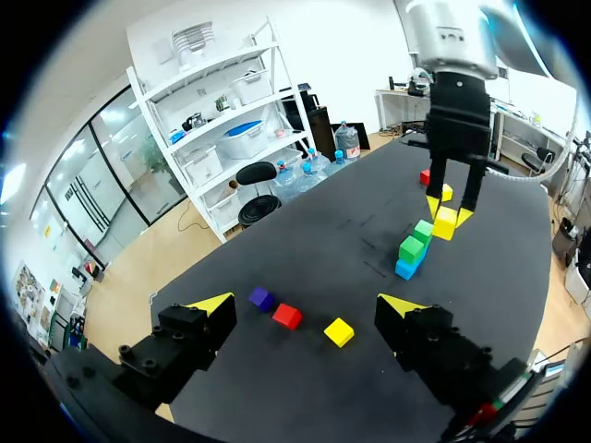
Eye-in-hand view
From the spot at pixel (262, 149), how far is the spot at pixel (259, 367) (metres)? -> 1.524 m
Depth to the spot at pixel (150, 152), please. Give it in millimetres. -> 2116 mm
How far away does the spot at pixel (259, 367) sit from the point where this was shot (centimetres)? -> 24.3 cm
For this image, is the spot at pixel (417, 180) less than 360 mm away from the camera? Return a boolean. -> False
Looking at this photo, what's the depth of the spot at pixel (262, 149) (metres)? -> 1.478 m
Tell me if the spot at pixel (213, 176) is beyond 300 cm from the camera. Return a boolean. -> False
